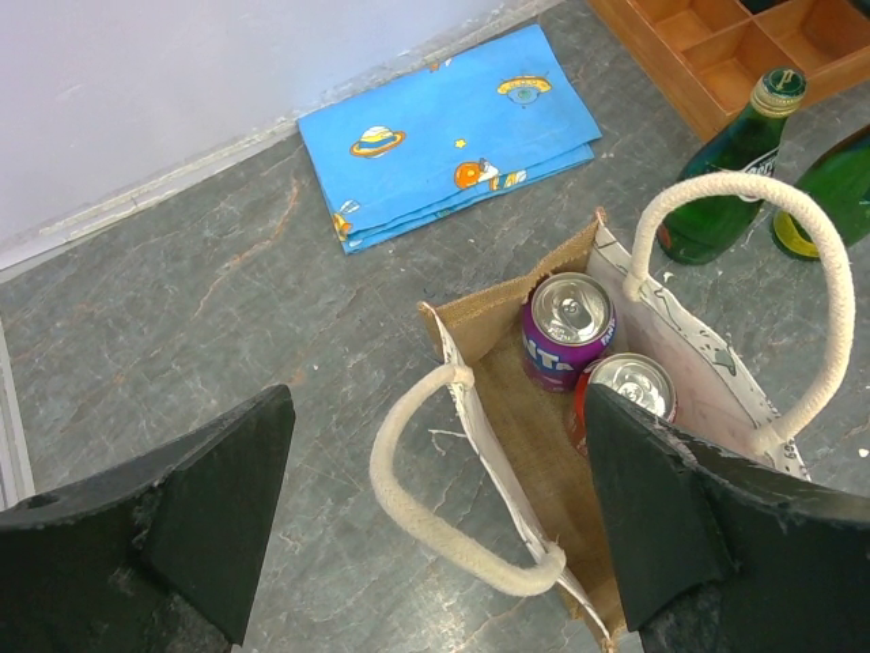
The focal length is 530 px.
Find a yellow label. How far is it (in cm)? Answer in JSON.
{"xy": [786, 231], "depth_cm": 45.5}
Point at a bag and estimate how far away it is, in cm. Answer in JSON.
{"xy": [511, 421], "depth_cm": 44.5}
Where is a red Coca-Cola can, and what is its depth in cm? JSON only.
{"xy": [632, 374], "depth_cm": 33.3}
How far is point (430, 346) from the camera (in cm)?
48.3
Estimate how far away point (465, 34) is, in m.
0.593
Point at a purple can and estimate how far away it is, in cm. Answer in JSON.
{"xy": [568, 316], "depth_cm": 35.5}
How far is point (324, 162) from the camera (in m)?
0.558
